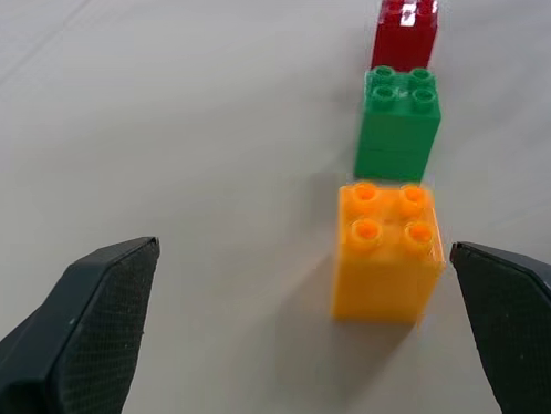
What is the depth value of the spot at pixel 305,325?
about 6.1 inches
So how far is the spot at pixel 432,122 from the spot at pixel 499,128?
about 2.6 inches
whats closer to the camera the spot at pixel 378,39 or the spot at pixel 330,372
the spot at pixel 330,372
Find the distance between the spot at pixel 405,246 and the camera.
about 5.2 inches
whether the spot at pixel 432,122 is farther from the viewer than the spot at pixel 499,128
nope
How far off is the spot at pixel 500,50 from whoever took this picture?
about 11.0 inches
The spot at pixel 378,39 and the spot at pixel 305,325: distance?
about 6.8 inches
